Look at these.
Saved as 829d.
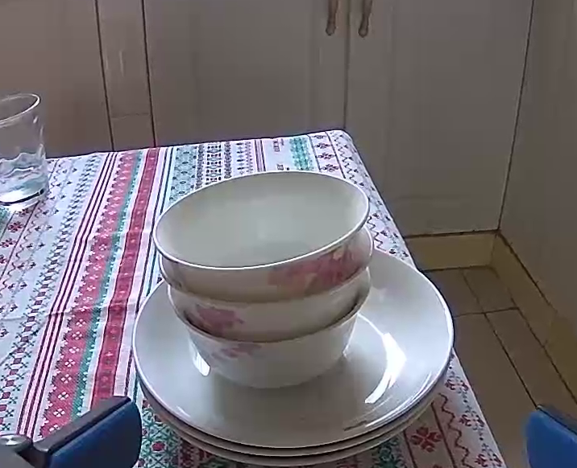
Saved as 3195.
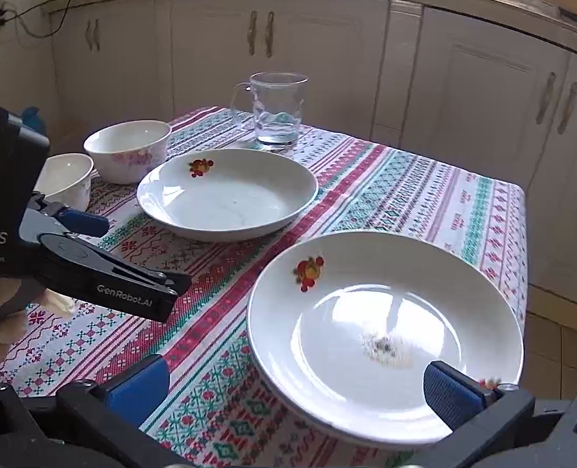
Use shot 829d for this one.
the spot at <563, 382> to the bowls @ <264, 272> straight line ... 101.5 cm
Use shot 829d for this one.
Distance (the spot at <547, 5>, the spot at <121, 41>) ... 81.1 cm
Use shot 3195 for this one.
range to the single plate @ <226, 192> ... 44.5 cm
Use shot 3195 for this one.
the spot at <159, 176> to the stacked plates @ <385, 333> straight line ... 28.9 cm
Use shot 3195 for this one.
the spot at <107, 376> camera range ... 23.2 cm
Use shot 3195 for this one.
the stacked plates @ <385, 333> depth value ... 26.6 cm
